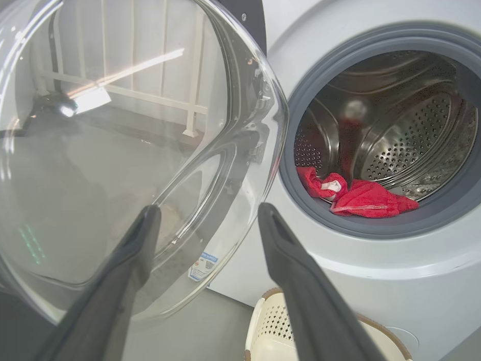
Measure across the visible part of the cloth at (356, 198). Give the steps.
Real size ≈ 19.4 cm
Edge pixels: (304, 186), (408, 210)
Size in the image = √((408 - 304)² + (210 - 186)²) = 107 px
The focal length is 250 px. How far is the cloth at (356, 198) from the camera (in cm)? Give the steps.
Distance = focal length × real size / size in the image = 250 × 19.4 / 107 = 45.3 cm
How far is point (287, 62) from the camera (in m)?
0.389
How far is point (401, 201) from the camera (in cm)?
46.4
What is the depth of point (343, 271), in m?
0.486
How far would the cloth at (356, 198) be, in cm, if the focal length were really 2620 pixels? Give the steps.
Distance = focal length × real size / size in the image = 2620 × 19.4 / 107 = 475.0 cm
